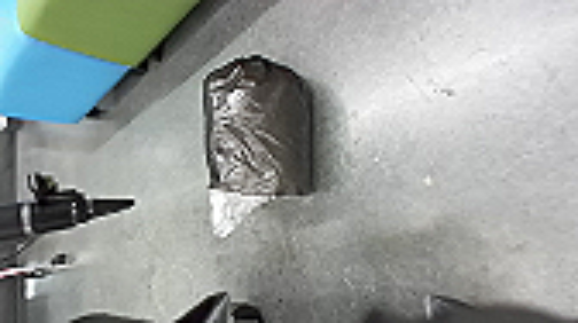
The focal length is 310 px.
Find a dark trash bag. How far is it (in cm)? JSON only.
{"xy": [256, 91], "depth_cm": 65.0}
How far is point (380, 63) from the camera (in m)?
0.700
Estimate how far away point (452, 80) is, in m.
0.612
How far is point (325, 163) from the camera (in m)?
0.766
